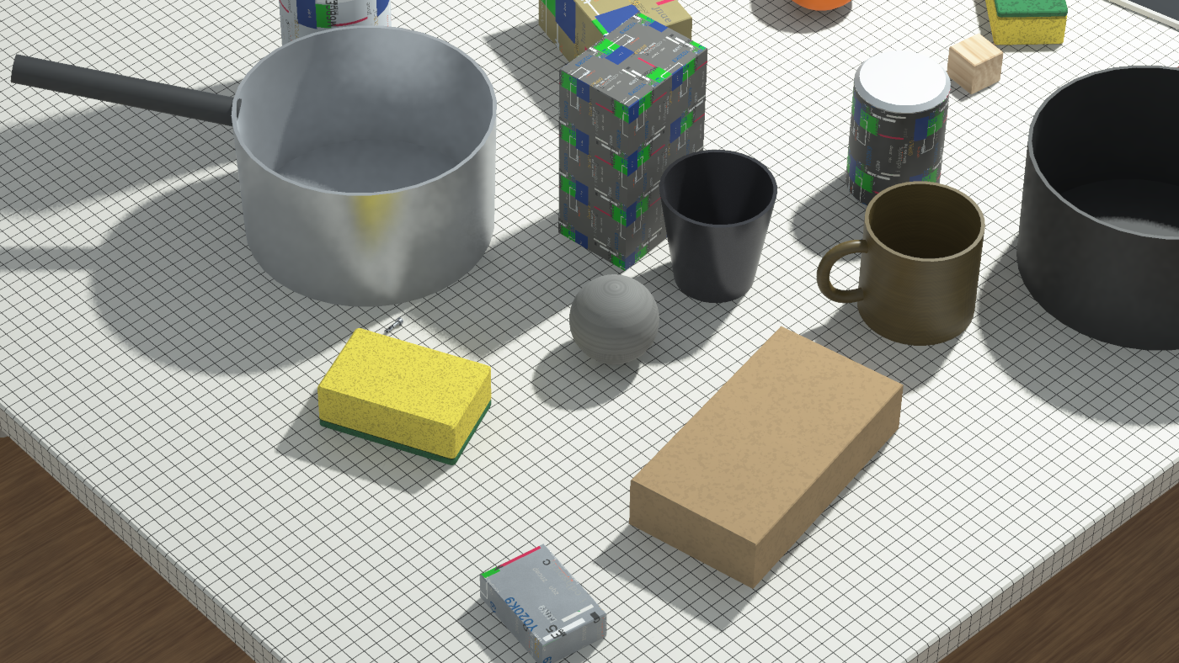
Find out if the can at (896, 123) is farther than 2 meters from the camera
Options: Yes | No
Yes

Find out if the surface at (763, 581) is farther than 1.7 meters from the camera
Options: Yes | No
Yes

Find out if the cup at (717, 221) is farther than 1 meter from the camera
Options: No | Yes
Yes

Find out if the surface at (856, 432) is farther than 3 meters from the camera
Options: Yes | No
No

